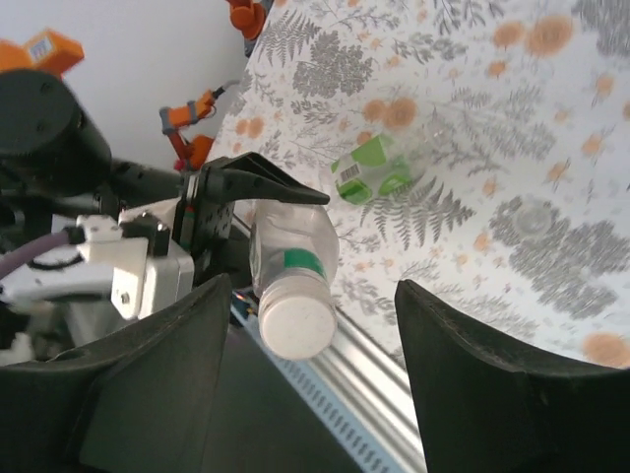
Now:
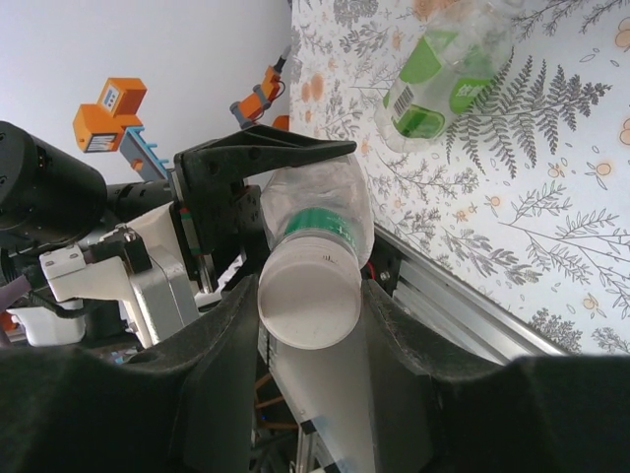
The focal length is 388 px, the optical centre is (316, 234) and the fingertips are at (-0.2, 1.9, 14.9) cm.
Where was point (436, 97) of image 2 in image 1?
[374, 179]
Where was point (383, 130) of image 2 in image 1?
[320, 186]
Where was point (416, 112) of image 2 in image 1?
[357, 184]
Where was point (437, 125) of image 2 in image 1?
[364, 198]
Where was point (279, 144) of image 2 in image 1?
[275, 179]
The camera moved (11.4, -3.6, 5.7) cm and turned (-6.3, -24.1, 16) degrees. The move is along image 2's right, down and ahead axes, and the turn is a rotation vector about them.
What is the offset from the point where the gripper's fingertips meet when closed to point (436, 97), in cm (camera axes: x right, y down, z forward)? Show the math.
Same point in image 1: (374, 179)
Lens distortion: small
Corrected for the turn = (374, 179) rotated by (6.3, 24.1, -16) degrees = (537, 79)
Shift in x = 537 - 436 = 101 px
Pixels from centre = 537 - 316 = 221 px
Depth = (focal length * move right - pixels from centre * move ahead) / shift = (388 * 11.4 - 221 * 5.7) / 101 = (4423.2 - 1259.7) / 101 = 3163.5 / 101 = 31.3 cm
Right of the camera = (x - centre x) * depth / focal length = (436 - 316) * 31.3 / 388 = 9.7 cm
Down from the camera = (y - centre y) * depth / focal length = (97 - 234) * 31.3 / 388 = -11.1 cm
Offset = (right, down, depth) - fingertips = (9.7, -11.1, 31.3) - (-0.2, 1.9, 14.9) = (9.9, -13.0, 16.4) cm
Between the fingers? no
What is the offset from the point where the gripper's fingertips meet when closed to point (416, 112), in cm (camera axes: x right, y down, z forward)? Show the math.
Same point in image 1: (357, 184)
Lens distortion: small
Corrected for the turn = (357, 184) rotated by (6.3, 24.1, -16) degrees = (516, 93)
Shift in x = 516 - 416 = 100 px
Pixels from centre = 516 - 316 = 200 px
Depth = (focal length * move right - pixels from centre * move ahead) / shift = (388 * 11.4 - 200 * 5.7) / 100 = (4423.2 - 1140) / 100 = 3283.2 / 100 = 32.8 cm
Right of the camera = (x - centre x) * depth / focal length = (416 - 316) * 32.8 / 388 = 8.5 cm
Down from the camera = (y - centre y) * depth / focal length = (112 - 234) * 32.8 / 388 = -10.3 cm
Offset = (right, down, depth) - fingertips = (8.5, -10.3, 32.8) - (-0.2, 1.9, 14.9) = (8.7, -12.2, 17.9) cm
Between the fingers? no
